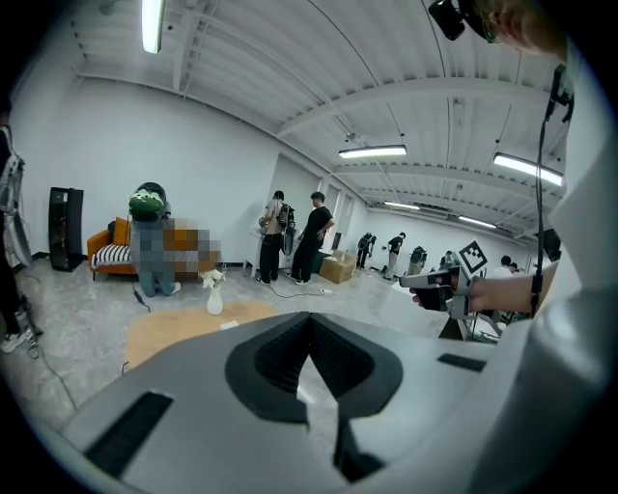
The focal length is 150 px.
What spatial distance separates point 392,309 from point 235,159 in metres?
3.501

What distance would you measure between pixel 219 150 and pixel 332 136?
6.558 ft

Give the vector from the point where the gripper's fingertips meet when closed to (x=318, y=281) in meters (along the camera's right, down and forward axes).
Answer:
(0.189, 0.762, 2.984)

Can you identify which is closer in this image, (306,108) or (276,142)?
(306,108)

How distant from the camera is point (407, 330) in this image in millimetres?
1720

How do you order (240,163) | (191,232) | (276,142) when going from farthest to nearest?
(276,142)
(240,163)
(191,232)

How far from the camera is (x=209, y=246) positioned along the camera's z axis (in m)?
1.923

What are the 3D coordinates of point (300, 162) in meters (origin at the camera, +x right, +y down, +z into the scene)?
(-0.192, -1.894, 3.144)

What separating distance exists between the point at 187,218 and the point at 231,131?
1.590m

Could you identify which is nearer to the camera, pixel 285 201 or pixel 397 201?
pixel 285 201

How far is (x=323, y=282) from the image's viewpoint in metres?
3.114

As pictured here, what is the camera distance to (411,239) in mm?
4690

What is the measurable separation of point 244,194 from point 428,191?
458.5cm

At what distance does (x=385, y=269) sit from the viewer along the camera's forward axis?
5029 millimetres

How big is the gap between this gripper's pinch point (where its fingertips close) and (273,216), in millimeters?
2189

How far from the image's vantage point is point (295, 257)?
2753 millimetres

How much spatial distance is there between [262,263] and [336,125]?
2.606 m

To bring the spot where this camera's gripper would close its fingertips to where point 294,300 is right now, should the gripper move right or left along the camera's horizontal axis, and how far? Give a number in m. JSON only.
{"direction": "left", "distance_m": 0.231}

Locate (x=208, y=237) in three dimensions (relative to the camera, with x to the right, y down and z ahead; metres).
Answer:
(-1.634, -0.095, 2.094)

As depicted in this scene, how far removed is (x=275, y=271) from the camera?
97.04 inches

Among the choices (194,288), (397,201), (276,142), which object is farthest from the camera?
(397,201)

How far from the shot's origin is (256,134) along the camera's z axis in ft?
7.313

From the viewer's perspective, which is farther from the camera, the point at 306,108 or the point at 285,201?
the point at 285,201

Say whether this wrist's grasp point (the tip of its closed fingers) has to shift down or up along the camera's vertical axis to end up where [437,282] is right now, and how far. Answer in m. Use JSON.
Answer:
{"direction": "down", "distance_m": 0.025}

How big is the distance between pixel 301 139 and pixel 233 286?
10.115 ft

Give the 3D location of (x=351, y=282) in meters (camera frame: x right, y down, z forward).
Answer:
(1.057, 0.974, 3.537)

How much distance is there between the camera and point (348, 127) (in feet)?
6.425
